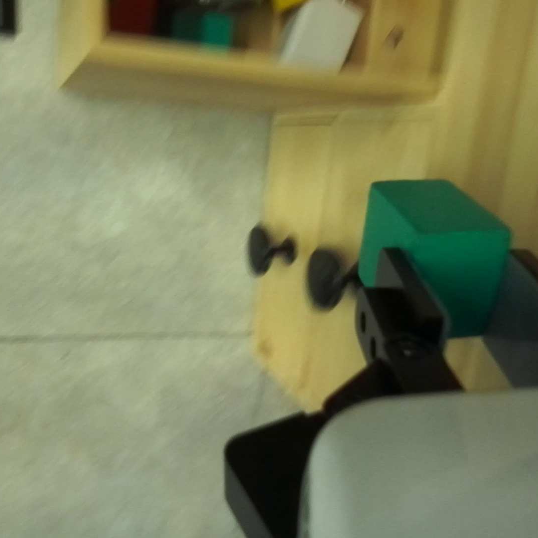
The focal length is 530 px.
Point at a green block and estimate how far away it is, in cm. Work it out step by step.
Pixel: (427, 219)
Edge pixels: (363, 233), (502, 274)
Apparent size = √((502 - 363)² + (274 - 233)²) = 145 px
True size ≈ 4.5 cm
Distance = focal length · true size / apparent size = 530 · 4.5 / 145 = 16.4 cm
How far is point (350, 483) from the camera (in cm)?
6.9
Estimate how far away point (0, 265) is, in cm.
31.5
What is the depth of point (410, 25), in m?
0.280
